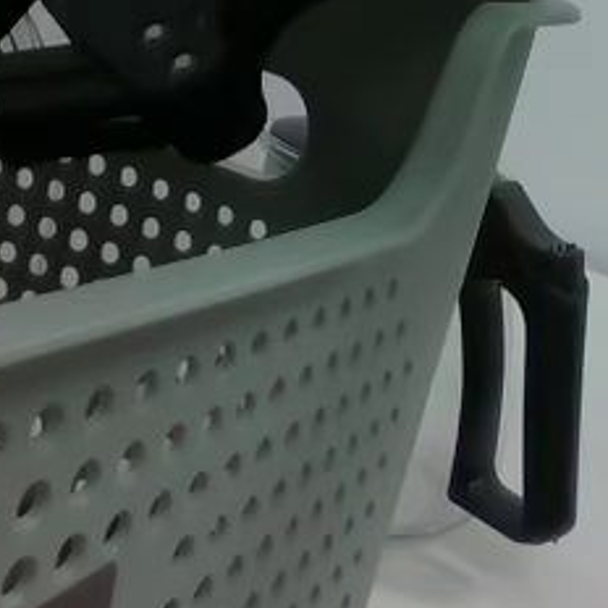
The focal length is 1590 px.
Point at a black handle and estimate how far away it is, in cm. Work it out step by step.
Position in the image: (520, 258)
Endpoints: (510, 537), (529, 202)
Apparent span = √((529 − 510)² + (537 − 202)²) = 336 px
Physical span ≈ 10.4 cm
Depth = focal length × physical span / apparent span = 1590 × 10.4 / 336 = 49.2 cm
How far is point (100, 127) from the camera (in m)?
0.318
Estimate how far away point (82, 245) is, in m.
0.411
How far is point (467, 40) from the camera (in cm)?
28.7
